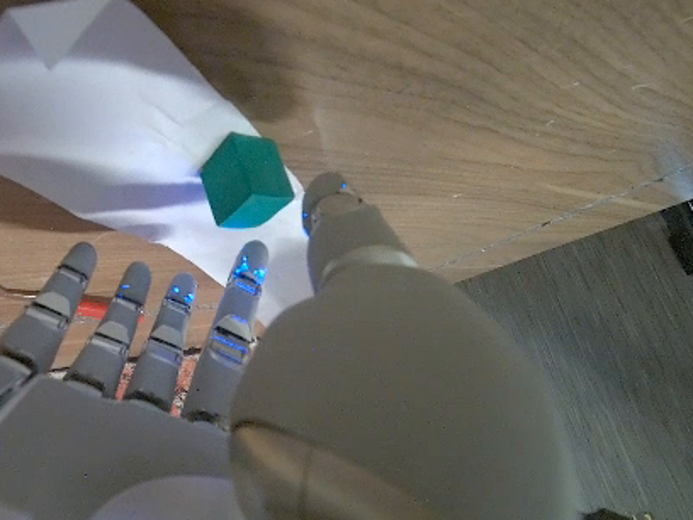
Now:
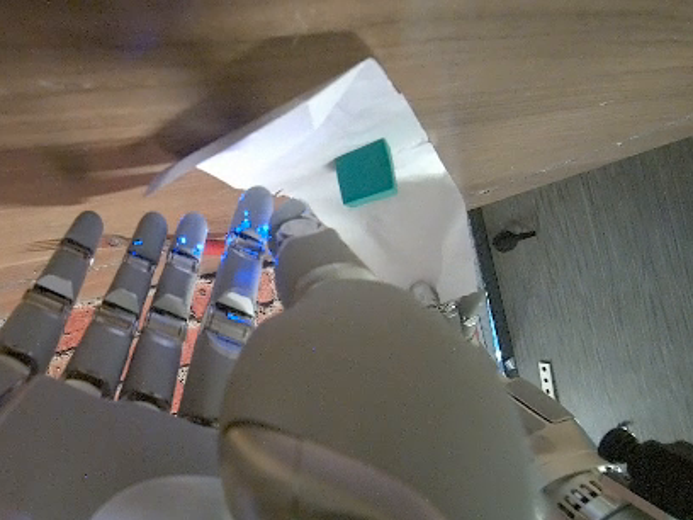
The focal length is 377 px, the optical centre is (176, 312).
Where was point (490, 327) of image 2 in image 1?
hidden
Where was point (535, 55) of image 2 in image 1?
[374, 112]
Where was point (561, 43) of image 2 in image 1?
[393, 102]
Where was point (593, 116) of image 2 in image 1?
[451, 210]
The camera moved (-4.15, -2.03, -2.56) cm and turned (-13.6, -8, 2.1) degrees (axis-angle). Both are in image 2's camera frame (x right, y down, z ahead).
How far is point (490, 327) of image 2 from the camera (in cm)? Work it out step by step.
Same point in image 1: hidden, so can't triangulate
Estimated depth ≈ 190.1 cm
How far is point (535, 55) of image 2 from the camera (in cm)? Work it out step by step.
Same point in image 1: (374, 112)
Lens distortion: small, but non-square pixels can throw off triangulation
Estimated depth ≈ 14.6 cm
